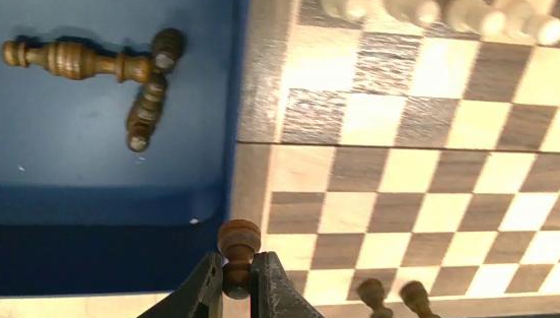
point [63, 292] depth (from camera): 8.1 inches.
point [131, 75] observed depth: 8.0 inches.
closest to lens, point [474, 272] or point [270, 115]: Point [270, 115].
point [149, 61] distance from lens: 8.0 inches.
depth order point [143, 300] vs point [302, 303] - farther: Point [143, 300].
